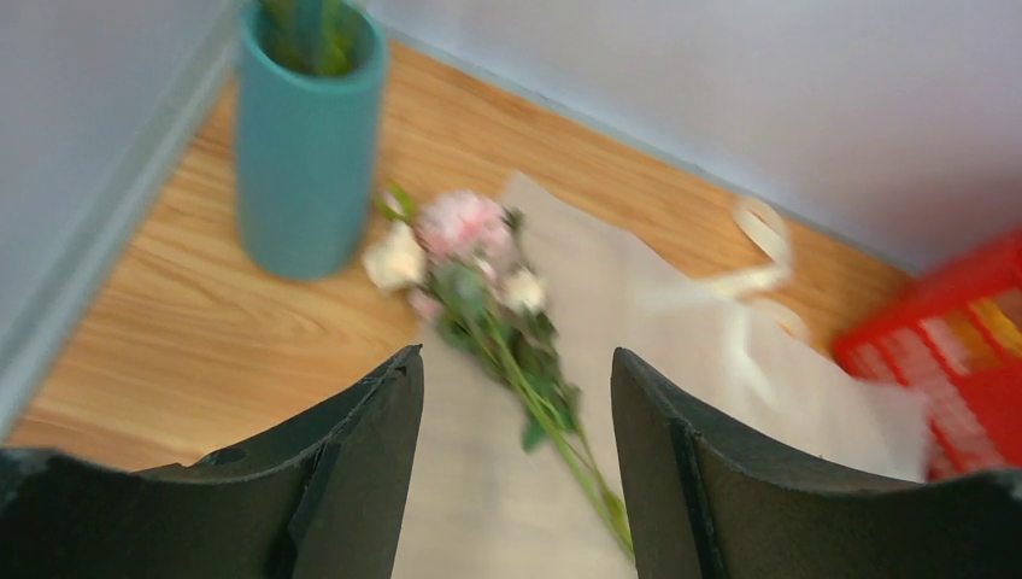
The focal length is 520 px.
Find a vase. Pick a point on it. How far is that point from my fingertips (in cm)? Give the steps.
Where the fingertips would meet: pixel (515, 355), depth ~ 14.9 cm
Vase: pixel (306, 126), depth ~ 27.3 cm
Forward = object depth - fingertip depth = 27.3 - 14.9 = 12.4 cm
Right of the fingertips ~ -11.1 cm
Down from the fingertips ~ -10.6 cm
Total distance = sqrt(forward**2 + right**2 + down**2) = sqrt(12.4**2 + (-11.1)**2 + (-10.6)**2) = 19.7 cm
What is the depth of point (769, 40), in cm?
51.0
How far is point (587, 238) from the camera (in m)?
0.55
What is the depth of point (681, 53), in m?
0.54
